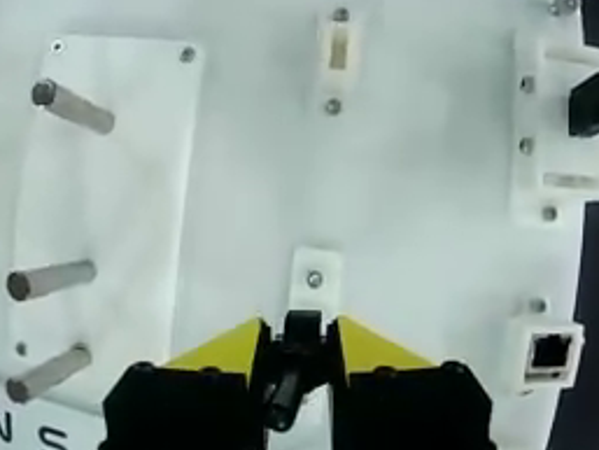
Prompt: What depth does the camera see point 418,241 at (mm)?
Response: approx. 158 millimetres

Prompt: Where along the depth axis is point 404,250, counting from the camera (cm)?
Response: approx. 15.8 centimetres

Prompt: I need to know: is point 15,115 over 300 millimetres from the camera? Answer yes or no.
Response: no

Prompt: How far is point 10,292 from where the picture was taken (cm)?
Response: approx. 11.2 centimetres

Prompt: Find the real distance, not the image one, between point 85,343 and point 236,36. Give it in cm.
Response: approx. 11.7 centimetres

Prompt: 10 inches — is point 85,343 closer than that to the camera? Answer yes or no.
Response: yes

